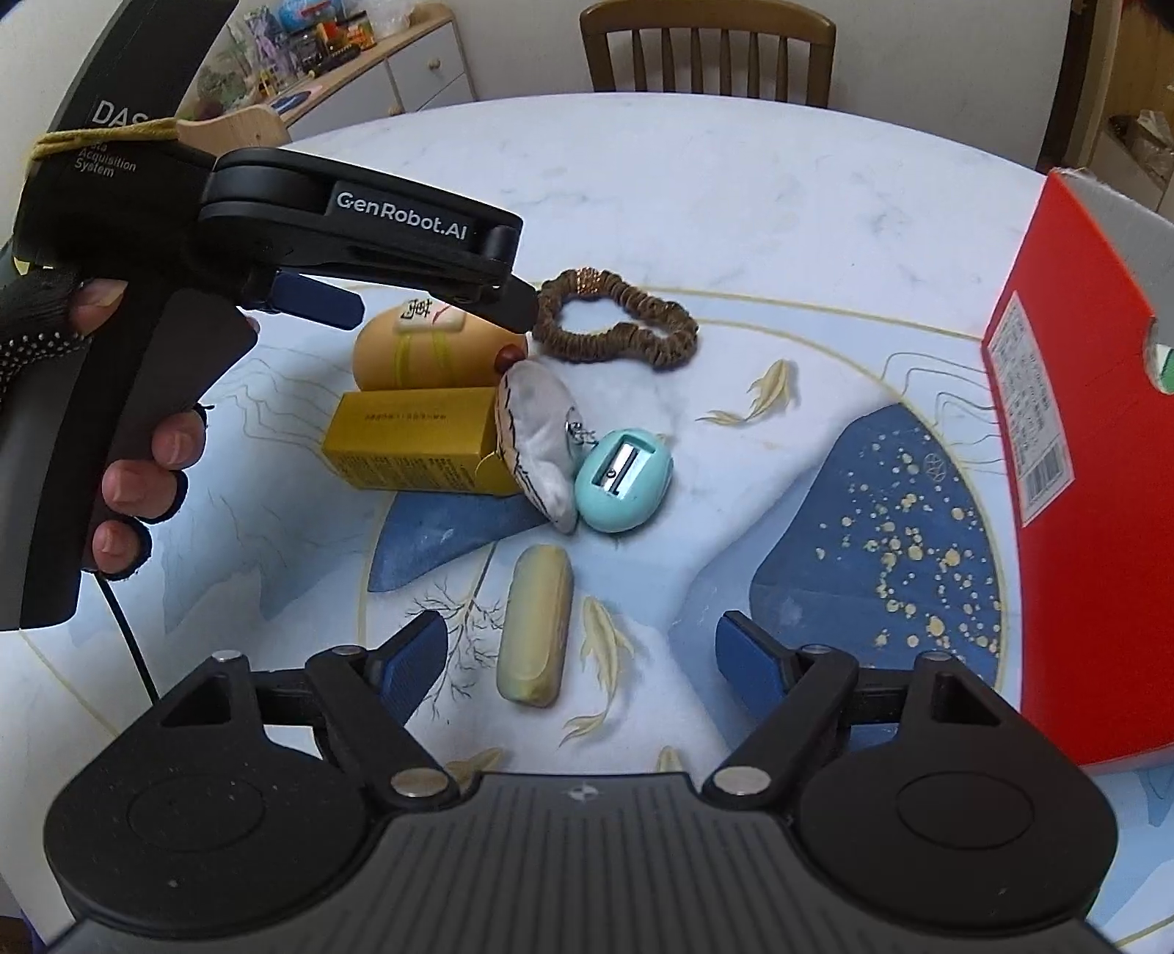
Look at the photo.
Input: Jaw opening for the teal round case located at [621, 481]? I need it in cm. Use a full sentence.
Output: Measured across, the teal round case located at [621, 481] comes to 3.0 cm.
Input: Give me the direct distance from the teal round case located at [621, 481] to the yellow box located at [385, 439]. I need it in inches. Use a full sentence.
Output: The segment joining the teal round case located at [621, 481] and the yellow box located at [385, 439] has a length of 3.5 in.
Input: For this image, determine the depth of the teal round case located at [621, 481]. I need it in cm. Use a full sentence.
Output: The estimated depth of the teal round case located at [621, 481] from the camera is 18.7 cm.
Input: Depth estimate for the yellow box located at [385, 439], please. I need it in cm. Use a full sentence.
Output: The estimated depth of the yellow box located at [385, 439] from the camera is 19.6 cm.
